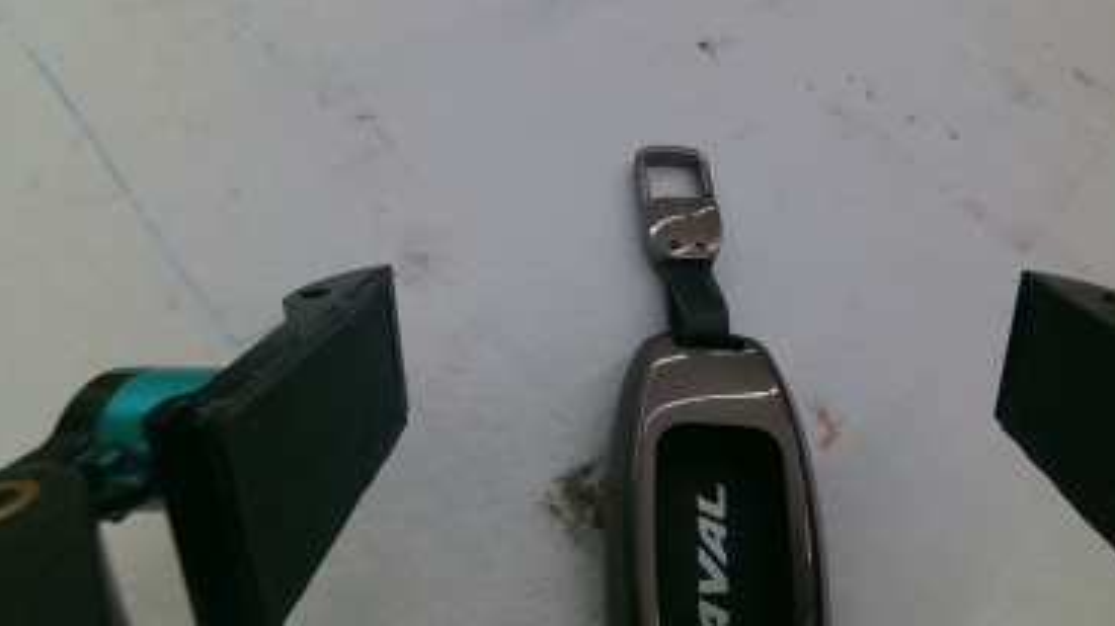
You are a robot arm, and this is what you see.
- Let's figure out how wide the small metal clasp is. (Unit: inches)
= 0.8
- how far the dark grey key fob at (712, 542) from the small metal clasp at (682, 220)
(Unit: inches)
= 3.3
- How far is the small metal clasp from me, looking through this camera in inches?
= 7.0
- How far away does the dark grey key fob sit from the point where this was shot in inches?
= 5.1
